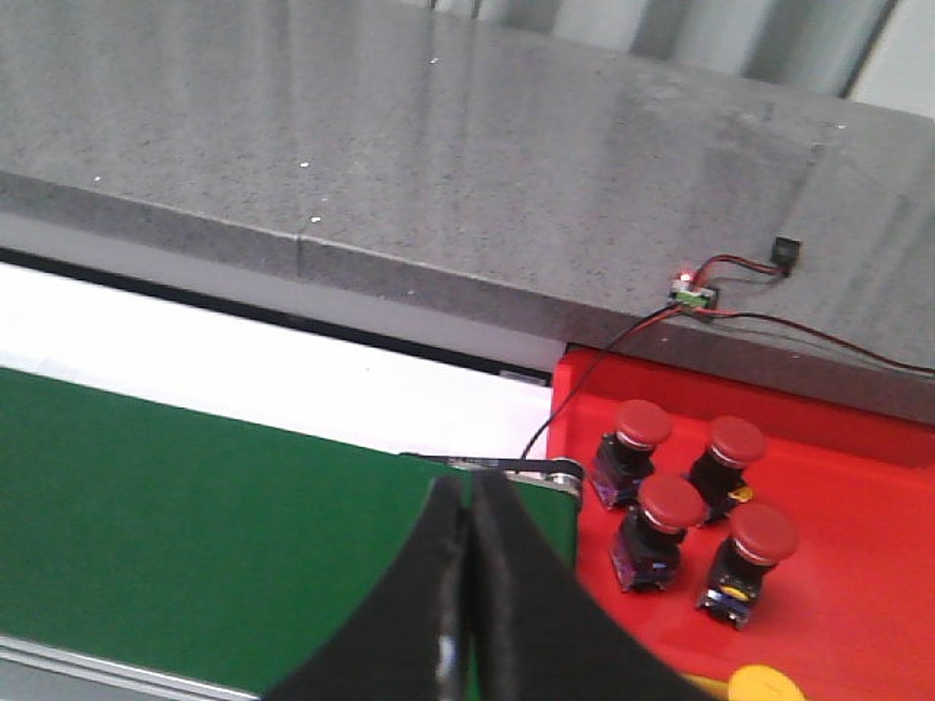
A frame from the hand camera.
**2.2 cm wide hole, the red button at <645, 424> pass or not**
no

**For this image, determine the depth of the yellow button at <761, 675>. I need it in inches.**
roughly 13.5 in

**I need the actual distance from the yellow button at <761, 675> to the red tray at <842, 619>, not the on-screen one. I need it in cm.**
roughly 15.3 cm

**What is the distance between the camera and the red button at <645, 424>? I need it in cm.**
roughly 46.2 cm

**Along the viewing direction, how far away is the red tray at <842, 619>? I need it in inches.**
roughly 18.0 in

